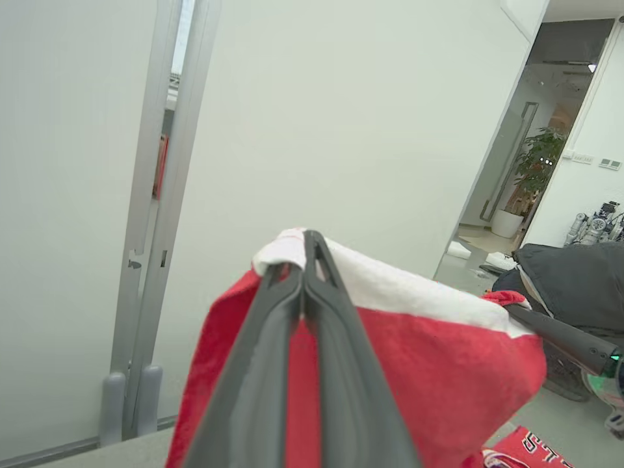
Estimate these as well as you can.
- extra camera distance the point at x=541, y=225 compared to the red cloth at x=526, y=447: 2706 mm
- the point at x=406, y=165 observed depth: 860 mm
- the point at x=417, y=32 camera depth: 698 mm
